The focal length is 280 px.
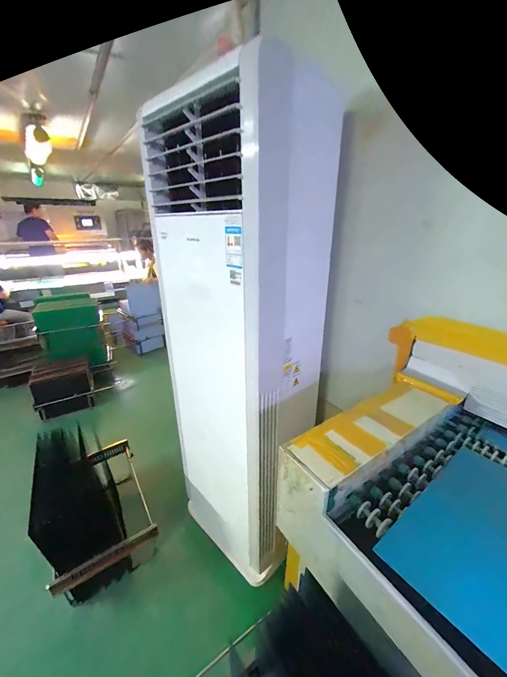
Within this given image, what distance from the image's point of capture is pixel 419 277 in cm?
104.2

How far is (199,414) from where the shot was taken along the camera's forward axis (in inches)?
63.70

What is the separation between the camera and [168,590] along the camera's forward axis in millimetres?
1358

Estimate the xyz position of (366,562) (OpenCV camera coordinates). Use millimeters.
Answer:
(221, 438, 557)

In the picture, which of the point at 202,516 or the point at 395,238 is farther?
the point at 202,516

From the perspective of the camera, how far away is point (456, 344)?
0.907m

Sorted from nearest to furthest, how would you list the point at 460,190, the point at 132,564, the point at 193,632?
the point at 460,190 < the point at 193,632 < the point at 132,564

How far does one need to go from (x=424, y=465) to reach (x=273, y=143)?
34.25 inches

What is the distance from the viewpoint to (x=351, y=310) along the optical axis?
1.155m

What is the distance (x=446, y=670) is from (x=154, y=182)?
54.75 inches

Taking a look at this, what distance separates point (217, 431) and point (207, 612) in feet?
2.576

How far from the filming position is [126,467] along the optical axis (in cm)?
195.7

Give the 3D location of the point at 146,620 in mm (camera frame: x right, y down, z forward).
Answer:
(-479, 1262, 1276)

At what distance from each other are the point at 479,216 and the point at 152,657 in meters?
2.066

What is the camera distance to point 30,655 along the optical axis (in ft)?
4.086

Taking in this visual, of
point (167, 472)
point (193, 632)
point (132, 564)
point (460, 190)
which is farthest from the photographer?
point (167, 472)

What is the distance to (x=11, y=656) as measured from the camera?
125.9cm

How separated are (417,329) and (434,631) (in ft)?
2.425

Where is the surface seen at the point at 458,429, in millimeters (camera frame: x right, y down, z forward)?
(599, 264, 830)

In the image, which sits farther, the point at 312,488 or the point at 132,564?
the point at 132,564

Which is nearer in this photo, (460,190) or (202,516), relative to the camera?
(460,190)

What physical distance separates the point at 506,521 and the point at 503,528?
30 millimetres

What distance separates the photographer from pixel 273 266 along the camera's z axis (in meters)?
0.765
